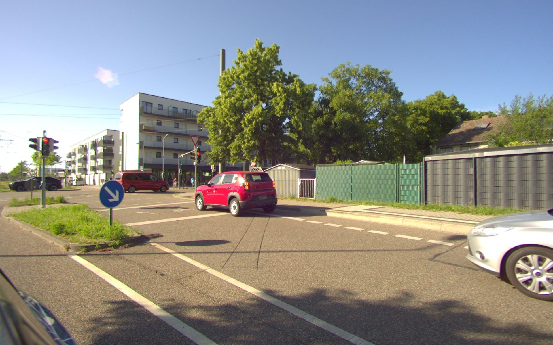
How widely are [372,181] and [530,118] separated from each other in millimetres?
14524

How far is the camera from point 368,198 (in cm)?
1248

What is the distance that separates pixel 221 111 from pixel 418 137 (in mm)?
23918

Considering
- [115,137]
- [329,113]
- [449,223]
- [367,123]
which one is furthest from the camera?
[115,137]

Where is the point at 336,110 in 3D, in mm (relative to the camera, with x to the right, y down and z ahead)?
(6074, -5642, 27212)

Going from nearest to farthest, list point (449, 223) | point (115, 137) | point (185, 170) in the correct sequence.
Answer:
1. point (449, 223)
2. point (185, 170)
3. point (115, 137)

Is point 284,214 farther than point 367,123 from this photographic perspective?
No

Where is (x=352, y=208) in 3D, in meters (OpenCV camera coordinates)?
(2.85, 1.26, 10.14)

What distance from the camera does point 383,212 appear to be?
8828 mm

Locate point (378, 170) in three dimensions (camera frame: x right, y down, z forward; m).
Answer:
(4.51, -0.02, 12.21)

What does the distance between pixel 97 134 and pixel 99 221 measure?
79.1 meters

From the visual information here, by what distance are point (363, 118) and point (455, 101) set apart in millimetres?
28759

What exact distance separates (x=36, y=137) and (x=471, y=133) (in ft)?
120

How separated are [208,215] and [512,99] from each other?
22144 millimetres

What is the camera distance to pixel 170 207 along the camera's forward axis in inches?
509

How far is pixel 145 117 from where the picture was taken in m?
51.3

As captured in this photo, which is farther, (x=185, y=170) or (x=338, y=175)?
(x=185, y=170)

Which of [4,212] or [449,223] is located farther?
[4,212]

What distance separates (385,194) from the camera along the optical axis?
1190 cm

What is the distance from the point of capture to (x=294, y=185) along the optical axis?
617 inches

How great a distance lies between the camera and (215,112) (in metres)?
21.1

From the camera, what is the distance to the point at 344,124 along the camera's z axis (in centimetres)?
2434

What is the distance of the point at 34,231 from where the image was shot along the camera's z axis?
726 centimetres
